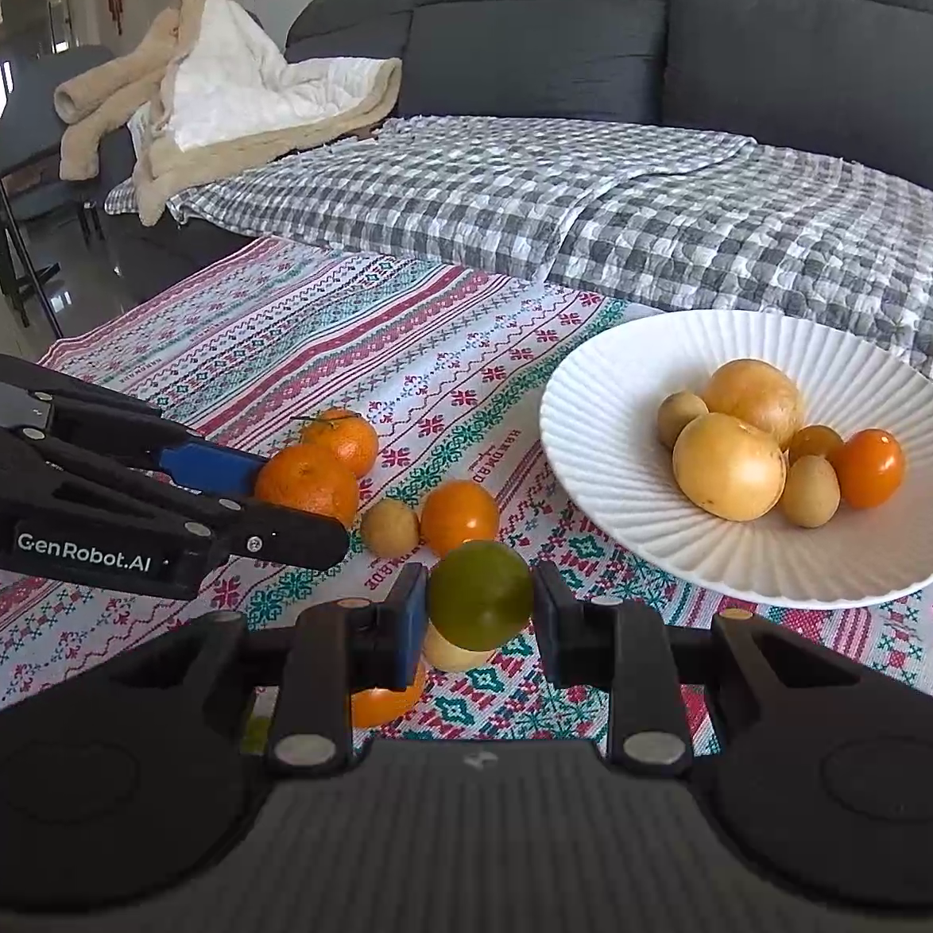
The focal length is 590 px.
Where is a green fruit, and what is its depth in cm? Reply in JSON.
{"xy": [481, 586], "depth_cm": 13.2}
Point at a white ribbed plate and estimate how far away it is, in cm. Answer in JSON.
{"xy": [600, 404], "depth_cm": 28.0}
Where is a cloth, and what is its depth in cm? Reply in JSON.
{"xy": [445, 357], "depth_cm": 37.2}
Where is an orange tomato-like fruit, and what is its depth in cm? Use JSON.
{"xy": [869, 464], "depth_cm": 20.2}
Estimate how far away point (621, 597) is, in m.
0.22
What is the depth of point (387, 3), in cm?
111.3
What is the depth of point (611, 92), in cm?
84.3
